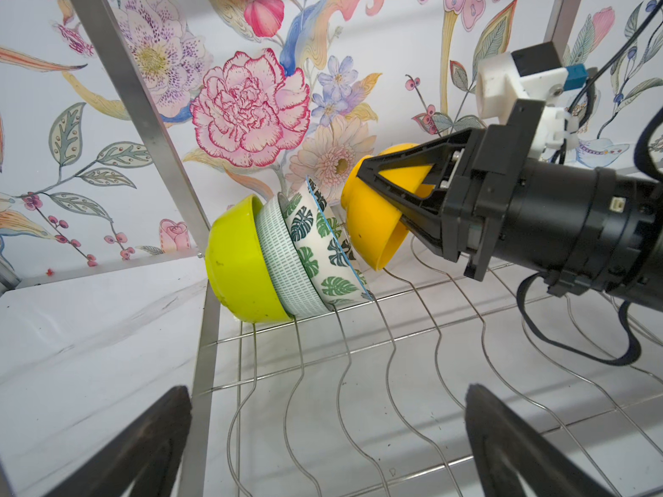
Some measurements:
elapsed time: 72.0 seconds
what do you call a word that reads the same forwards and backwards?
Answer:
a palindrome
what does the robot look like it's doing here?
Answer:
it seems to be placing a bowl in a wire dish rack or taking one out.
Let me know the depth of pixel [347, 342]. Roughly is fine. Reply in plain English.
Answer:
The camera is 28 centimeters from pixel [347, 342].
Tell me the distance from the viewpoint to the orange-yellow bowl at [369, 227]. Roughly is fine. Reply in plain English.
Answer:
Somewhere near 22 centimeters.
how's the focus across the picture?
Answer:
the middle of the scene looks sharp, but the dark shapes at the bottom edge are blurry.
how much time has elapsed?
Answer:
72.0 seconds have elapsed.
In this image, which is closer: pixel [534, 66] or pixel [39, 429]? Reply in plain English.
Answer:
Looks like pixel [534, 66].
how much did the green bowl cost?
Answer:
can't tell from a photo
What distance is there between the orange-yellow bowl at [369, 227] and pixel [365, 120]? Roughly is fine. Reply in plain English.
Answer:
They're about 23 centimeters apart.
